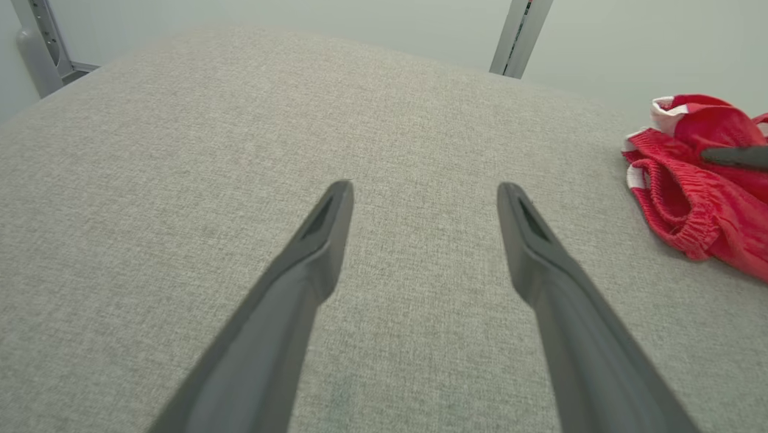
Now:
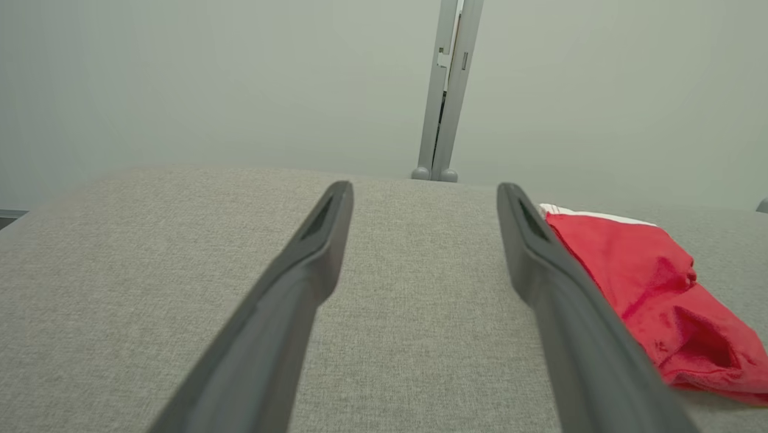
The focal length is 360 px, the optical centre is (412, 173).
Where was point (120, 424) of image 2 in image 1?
[245, 213]
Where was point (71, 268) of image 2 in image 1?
[187, 91]
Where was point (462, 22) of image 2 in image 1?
out of view
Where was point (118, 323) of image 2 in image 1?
[235, 139]
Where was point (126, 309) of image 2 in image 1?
[240, 129]
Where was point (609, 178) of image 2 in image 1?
hidden
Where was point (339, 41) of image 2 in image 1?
out of view
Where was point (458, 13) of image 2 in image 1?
out of view
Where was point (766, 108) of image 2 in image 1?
out of view
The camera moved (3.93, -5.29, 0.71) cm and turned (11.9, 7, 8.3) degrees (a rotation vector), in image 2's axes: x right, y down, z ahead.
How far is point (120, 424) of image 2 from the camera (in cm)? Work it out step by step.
Same point in image 1: (245, 213)
Lens distortion: too large to triangulate
Depth: about 18.3 cm
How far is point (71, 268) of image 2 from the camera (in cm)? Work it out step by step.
Same point in image 1: (187, 91)
Lens distortion: too large to triangulate
Depth: about 27.3 cm
